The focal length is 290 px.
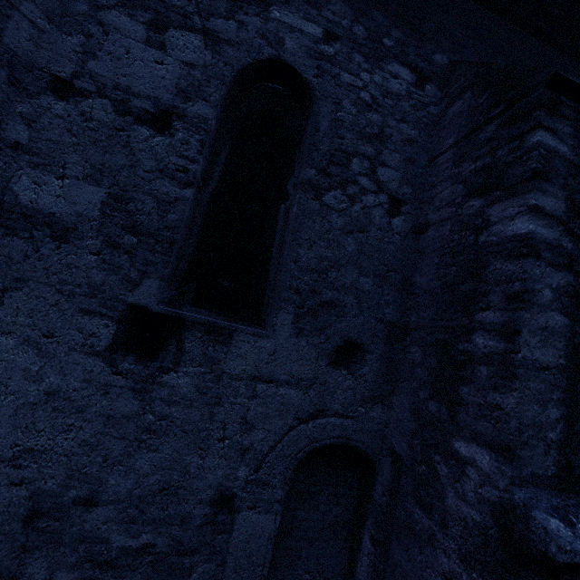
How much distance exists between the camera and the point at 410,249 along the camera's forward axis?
3.06 meters

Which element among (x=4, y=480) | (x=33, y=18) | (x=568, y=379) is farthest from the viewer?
(x=33, y=18)

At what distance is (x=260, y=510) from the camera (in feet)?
8.32

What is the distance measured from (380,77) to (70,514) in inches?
191

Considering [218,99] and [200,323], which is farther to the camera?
[218,99]

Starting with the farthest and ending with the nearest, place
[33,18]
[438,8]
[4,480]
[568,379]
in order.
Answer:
[438,8], [33,18], [4,480], [568,379]

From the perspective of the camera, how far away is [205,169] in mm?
2932

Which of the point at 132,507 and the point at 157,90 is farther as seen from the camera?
the point at 157,90

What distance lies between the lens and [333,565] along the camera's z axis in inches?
105

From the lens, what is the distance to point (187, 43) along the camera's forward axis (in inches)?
104

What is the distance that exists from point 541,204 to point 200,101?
2.83 m

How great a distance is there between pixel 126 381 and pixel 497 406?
270 centimetres

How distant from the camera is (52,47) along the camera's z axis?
7.80 feet

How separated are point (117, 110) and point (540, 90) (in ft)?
10.8

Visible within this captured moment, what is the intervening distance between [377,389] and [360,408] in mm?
254

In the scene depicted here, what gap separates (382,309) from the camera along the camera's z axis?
2.94 meters

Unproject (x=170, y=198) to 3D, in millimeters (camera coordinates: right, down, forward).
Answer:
(-1037, -793, 2523)

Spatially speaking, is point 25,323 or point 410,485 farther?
point 410,485

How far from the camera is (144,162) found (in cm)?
249

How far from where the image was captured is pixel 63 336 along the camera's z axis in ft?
7.45

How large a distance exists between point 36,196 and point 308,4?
3162 millimetres

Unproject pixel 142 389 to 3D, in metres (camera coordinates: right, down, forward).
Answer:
(-1.21, 0.81, 2.38)

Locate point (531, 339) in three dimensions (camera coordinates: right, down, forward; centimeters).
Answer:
(151, 31, 181)
